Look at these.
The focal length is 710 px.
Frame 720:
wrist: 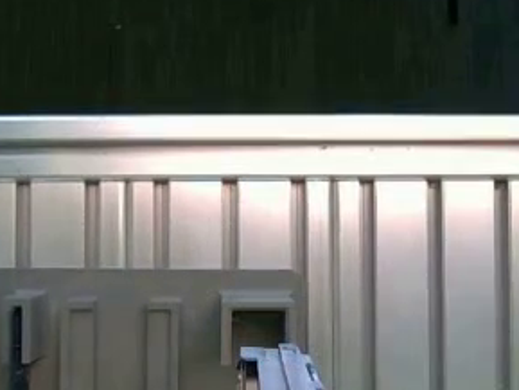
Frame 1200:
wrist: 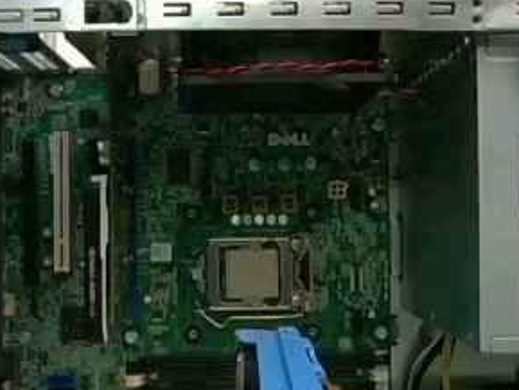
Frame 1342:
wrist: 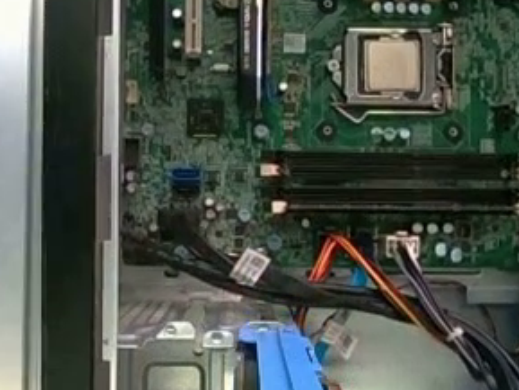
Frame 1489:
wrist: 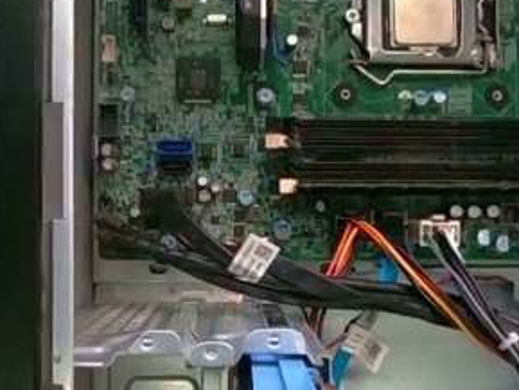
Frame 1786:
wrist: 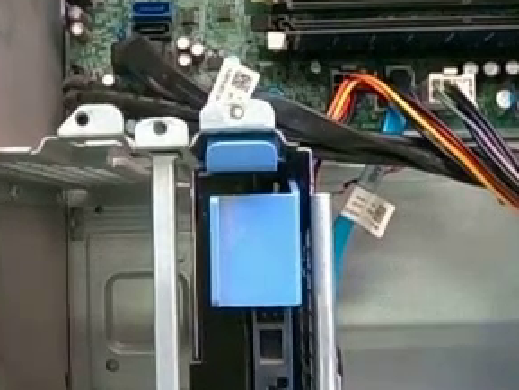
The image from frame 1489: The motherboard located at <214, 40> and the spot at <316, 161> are 77mm apart.
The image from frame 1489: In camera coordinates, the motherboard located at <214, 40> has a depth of 345mm.
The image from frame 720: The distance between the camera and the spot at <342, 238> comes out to 413mm.
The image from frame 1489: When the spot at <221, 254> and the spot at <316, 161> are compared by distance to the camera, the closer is the spot at <221, 254>.
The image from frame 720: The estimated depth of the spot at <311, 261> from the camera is 411mm.
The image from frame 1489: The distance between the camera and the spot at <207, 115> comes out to 343mm.
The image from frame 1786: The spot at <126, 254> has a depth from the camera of 318mm.
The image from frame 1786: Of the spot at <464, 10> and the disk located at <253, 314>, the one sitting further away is the spot at <464, 10>.
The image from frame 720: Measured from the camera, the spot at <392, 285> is 413mm away.
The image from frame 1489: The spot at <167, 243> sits 302mm from the camera.
